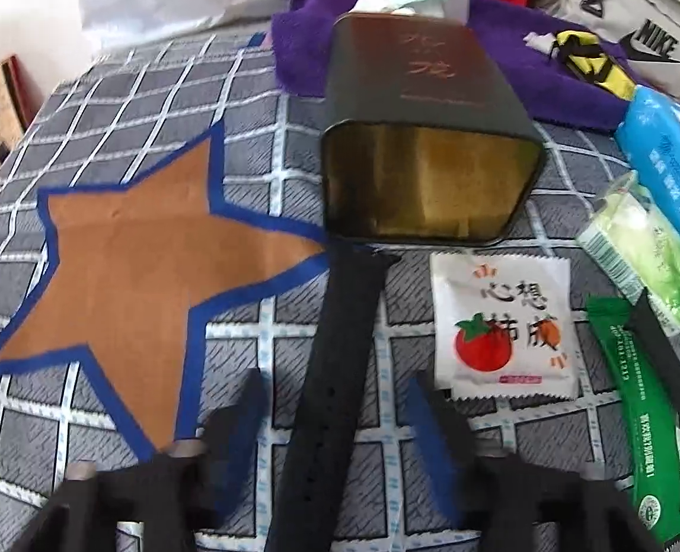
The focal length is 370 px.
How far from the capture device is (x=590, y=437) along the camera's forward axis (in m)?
0.108

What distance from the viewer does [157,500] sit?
0.057 meters

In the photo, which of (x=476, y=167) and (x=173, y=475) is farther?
(x=476, y=167)

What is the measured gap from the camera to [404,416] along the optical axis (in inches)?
4.51

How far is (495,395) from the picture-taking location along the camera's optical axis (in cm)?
11.6

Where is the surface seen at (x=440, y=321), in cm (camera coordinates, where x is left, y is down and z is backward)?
(-3.8, 1.7, -13.3)

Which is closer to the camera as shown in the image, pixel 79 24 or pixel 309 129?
pixel 309 129

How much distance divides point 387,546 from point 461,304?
3.64 inches

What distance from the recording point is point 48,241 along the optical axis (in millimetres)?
151

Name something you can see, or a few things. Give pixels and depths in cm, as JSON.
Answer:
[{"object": "dark tin", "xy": [425, 136], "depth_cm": 10.8}, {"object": "black watch strap", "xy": [325, 408], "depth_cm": 11.1}, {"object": "tomato sachet", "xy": [509, 325], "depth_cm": 12.9}, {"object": "purple towel", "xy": [520, 53], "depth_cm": 27.5}]

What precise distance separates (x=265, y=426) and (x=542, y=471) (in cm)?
8.5

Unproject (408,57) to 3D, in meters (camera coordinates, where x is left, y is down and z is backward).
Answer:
(-0.028, -0.089, -0.128)

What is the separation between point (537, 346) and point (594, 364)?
3.4 cm

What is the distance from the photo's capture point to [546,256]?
152 millimetres

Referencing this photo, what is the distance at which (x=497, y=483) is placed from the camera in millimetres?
64

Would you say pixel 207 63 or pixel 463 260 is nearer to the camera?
pixel 463 260

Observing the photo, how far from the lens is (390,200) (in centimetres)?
13.5

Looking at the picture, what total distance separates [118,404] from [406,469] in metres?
0.106
